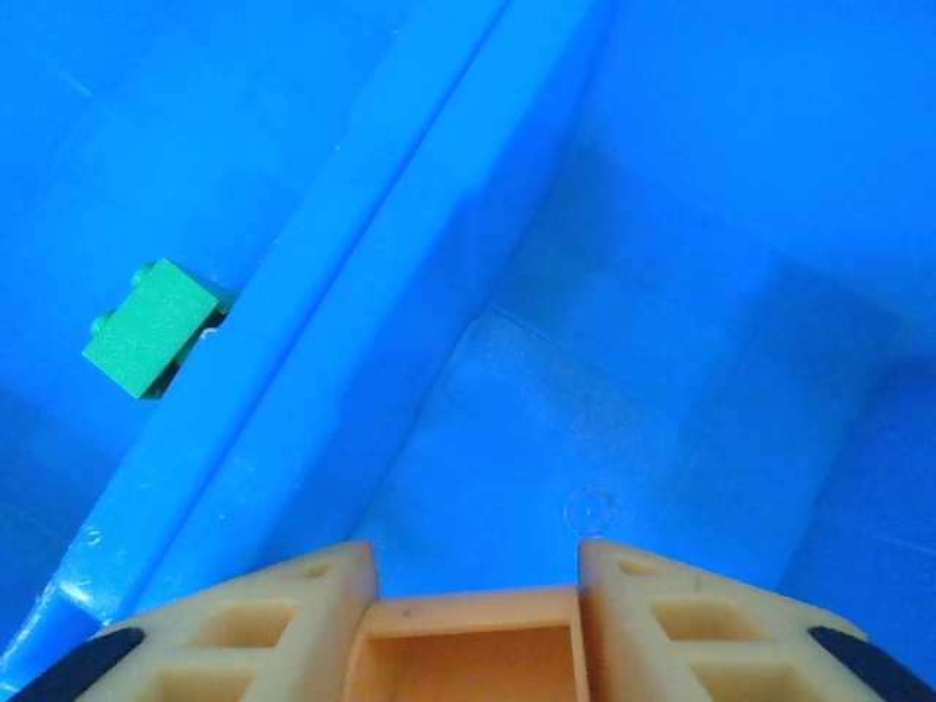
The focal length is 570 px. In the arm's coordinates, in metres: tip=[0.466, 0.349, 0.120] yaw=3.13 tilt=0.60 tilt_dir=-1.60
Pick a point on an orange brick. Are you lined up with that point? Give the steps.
Orange brick: pixel (468, 660)
Where the gripper would land, going straight down: (476, 567)
Gap right in the picture ≈ -0.002 m
Gap up in the picture ≈ -0.012 m
Picture right, in the arm's axes = (cos(yaw), sin(yaw)) = (cos(3.13), sin(3.13)) = (-1.000, 0.012)
Picture up, in the arm's axes = (-sin(yaw), cos(yaw)) = (-0.012, -1.000)
Move = gap right * picture right + gap up * picture up = -0.002 * (-1.000, 0.012) + (-0.012) * (-0.012, -1.000) = (0.002, 0.012) m
New position = tip + move = (0.466, 0.349) + (0.002, 0.012) = (0.468, 0.361) m
Distance to move = sqrt(0.002^2 + 0.012^2) = 0.012 m
Lined up (within 0.02 m)? 0.012 < 0.02, so yes
